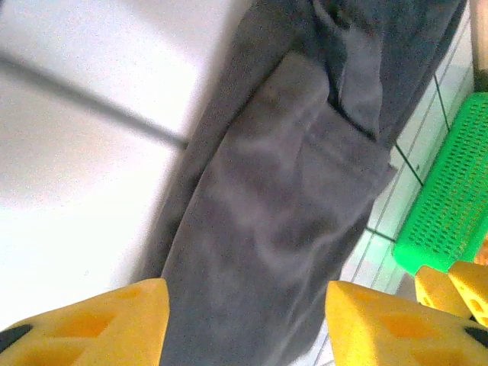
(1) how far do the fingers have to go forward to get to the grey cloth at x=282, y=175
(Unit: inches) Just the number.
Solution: 3.3
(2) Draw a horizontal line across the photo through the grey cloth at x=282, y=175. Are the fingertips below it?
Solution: yes
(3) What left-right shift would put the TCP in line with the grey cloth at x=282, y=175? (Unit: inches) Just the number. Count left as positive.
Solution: -0.8
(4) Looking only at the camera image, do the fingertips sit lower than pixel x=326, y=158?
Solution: yes
